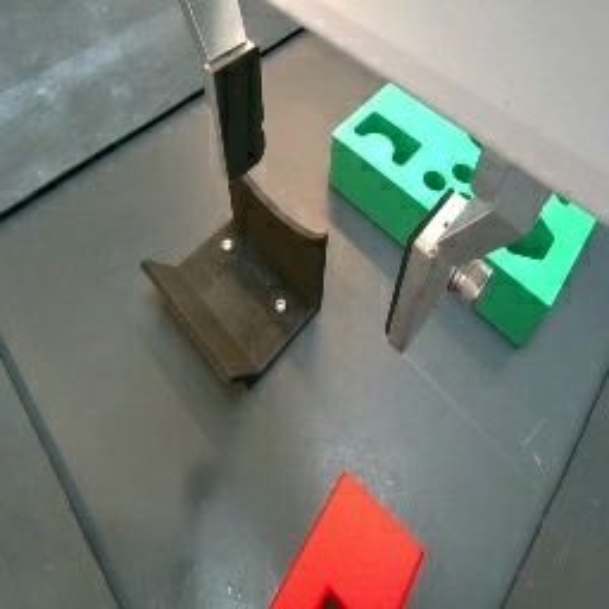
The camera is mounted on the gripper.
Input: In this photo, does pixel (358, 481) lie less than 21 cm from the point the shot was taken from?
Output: no
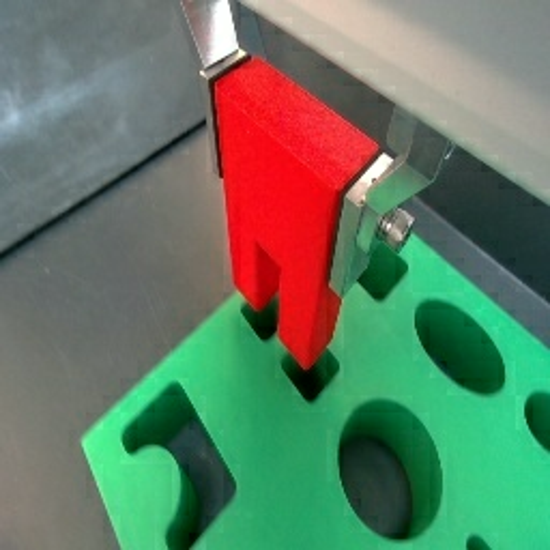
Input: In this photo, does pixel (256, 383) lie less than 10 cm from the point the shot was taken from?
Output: no
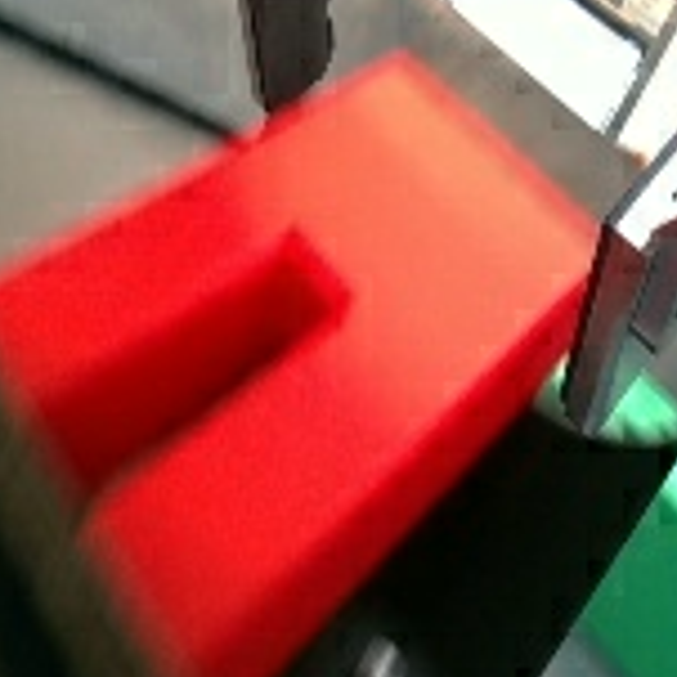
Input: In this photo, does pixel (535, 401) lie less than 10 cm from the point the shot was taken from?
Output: no
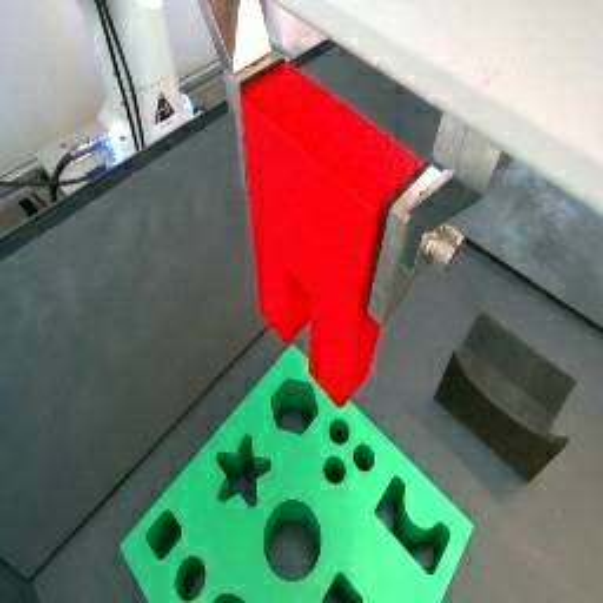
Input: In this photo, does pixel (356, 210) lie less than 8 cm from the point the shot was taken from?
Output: no
